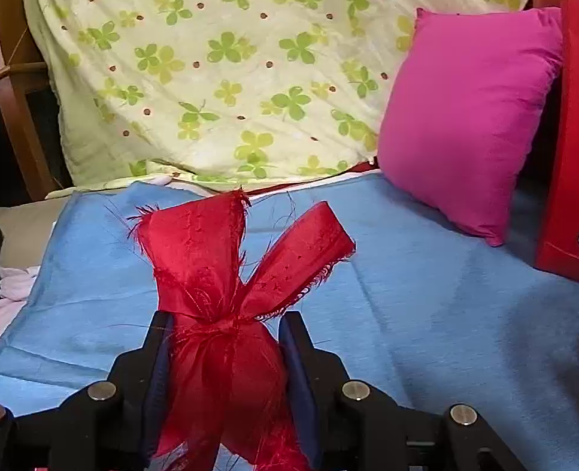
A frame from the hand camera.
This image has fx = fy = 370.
From the viewpoint of this photo, the frayed red fabric ribbon seen at (236,296) is 11.3 centimeters away.
Taking the spot at (133,468) as the reference, the spot at (64,14) is farther away by 68.1 centimeters.
The camera depth at the spot at (90,59) is 77.8 centimeters.
